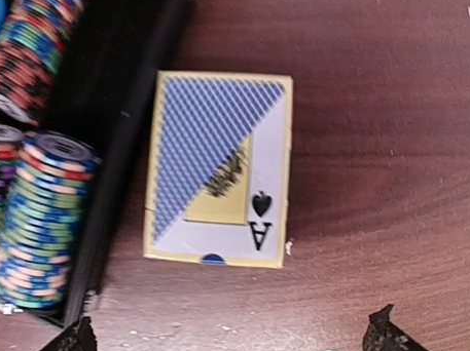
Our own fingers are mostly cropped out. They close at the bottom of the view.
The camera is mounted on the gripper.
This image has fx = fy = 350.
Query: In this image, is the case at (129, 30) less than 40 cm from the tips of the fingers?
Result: Yes
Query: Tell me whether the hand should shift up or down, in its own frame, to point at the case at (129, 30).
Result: Up
